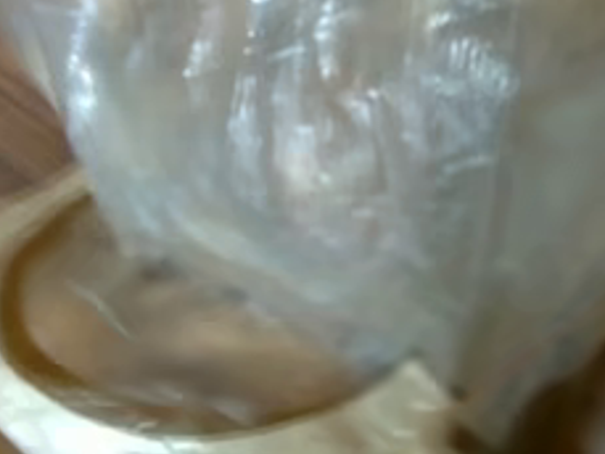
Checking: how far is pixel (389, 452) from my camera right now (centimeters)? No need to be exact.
~13 centimeters.
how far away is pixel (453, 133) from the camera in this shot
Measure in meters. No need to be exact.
~0.11 meters.
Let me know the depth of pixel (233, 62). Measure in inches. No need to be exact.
~5 inches.
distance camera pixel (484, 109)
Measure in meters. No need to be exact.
~0.11 meters.
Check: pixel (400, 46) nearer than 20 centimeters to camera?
Yep.
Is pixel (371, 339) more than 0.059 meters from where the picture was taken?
Yep.
